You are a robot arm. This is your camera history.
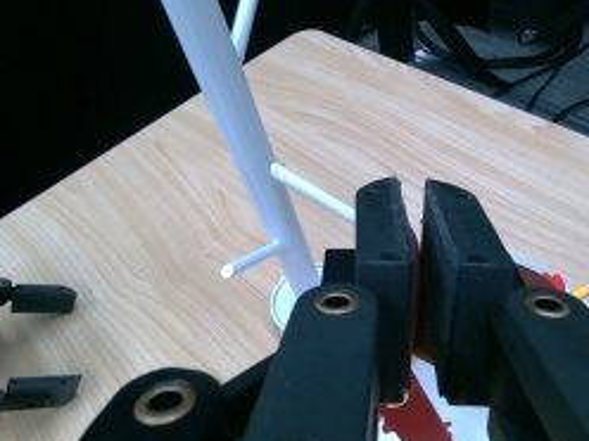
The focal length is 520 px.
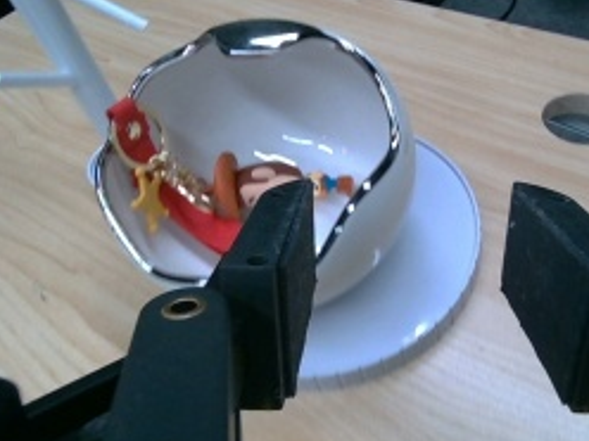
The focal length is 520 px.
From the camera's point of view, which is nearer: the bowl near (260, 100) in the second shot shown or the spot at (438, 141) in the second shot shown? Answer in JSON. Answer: {"result": "bowl near (260, 100) in the second shot shown"}
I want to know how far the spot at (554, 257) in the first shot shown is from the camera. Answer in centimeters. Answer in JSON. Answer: {"result_cm": 33.3}
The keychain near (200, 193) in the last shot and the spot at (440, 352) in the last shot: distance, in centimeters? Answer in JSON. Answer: {"result_cm": 13.9}
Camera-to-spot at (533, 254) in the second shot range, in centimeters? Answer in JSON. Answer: {"result_cm": 8.7}
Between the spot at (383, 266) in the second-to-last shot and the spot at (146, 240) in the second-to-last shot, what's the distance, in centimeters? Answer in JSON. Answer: {"result_cm": 39.8}
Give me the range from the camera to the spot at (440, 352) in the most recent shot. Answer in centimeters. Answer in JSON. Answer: {"result_cm": 23.5}
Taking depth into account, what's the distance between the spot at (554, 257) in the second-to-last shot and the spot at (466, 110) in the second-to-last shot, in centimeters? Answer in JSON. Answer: {"result_cm": 17.4}
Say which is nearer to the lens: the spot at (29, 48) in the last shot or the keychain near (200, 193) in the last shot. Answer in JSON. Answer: {"result": "keychain near (200, 193) in the last shot"}
